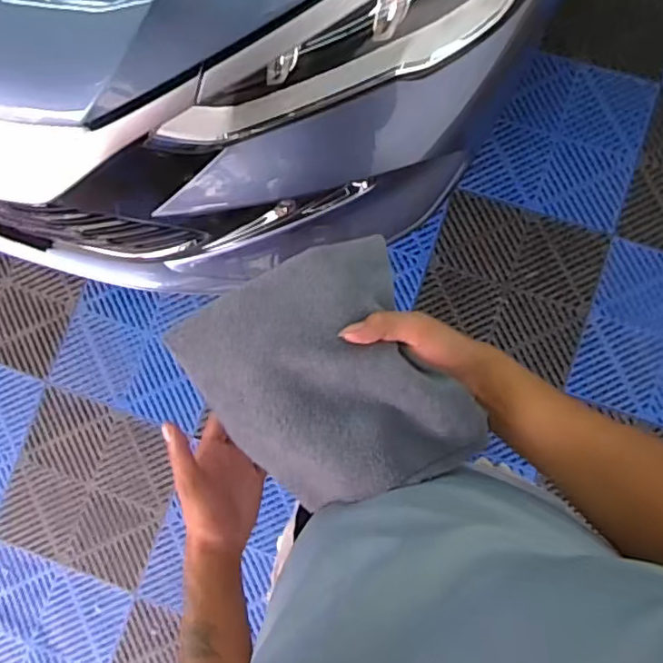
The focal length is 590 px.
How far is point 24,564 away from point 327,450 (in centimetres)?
132.7

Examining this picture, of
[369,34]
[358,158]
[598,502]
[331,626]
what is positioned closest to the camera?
[331,626]

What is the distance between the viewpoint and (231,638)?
1.573ft

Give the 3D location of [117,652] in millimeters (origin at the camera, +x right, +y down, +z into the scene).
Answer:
(-506, 760, 1388)

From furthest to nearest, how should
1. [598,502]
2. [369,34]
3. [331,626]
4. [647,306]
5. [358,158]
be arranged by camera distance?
[647,306]
[358,158]
[369,34]
[598,502]
[331,626]

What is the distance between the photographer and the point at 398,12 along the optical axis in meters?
0.634

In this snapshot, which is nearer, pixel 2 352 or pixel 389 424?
pixel 389 424

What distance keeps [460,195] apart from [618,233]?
37.8 cm

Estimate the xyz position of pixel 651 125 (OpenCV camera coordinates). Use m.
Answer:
(0.764, -0.491, 1.401)

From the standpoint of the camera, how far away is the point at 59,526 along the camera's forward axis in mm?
1415

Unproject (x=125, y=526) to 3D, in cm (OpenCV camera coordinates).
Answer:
(-49.6, 47.0, 141.4)

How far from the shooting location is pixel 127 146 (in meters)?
0.634

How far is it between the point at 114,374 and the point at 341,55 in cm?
102.2

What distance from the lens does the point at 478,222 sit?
1395mm

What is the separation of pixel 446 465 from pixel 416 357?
0.083 meters

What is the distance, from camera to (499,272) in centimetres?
138.7

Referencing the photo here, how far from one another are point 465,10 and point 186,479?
22.58 inches

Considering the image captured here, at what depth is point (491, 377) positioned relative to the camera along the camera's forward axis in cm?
44.4

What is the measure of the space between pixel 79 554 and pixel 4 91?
1.186 m

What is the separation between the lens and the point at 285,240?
1225 mm

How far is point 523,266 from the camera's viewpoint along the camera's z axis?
138.8cm

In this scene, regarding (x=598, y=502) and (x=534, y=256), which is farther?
(x=534, y=256)

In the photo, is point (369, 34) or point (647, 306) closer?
point (369, 34)
